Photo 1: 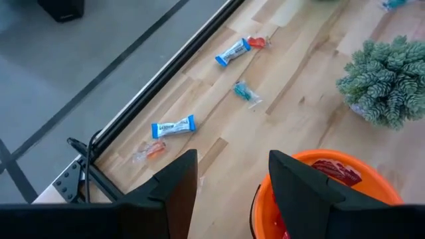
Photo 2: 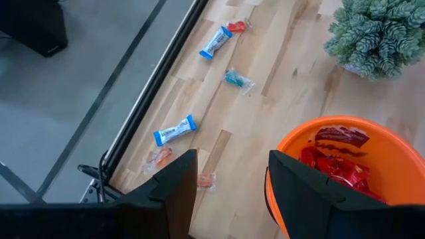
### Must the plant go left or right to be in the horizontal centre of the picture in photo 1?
Left.

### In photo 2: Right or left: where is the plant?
Right.

